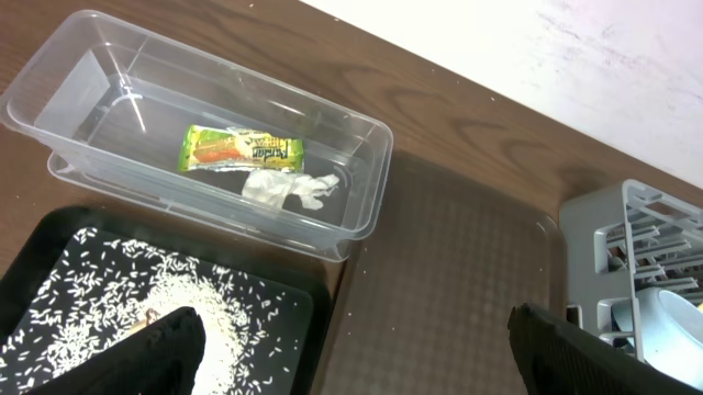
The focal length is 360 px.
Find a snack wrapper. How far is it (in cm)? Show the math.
Position in the image: (221, 149)
Edge pixels: (183, 148), (302, 149)
Apparent size = sqrt((302 - 183)^2 + (149 - 148)^2) = 119 px
Physical size: about 13.1 cm
Distance from the camera = focal length * physical size / apparent size = 360 * 13.1 / 119 = 39.6 cm
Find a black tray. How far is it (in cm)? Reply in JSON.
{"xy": [71, 218], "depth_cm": 34.6}
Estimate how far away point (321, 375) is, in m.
0.362
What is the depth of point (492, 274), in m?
0.468
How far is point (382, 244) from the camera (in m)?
0.437
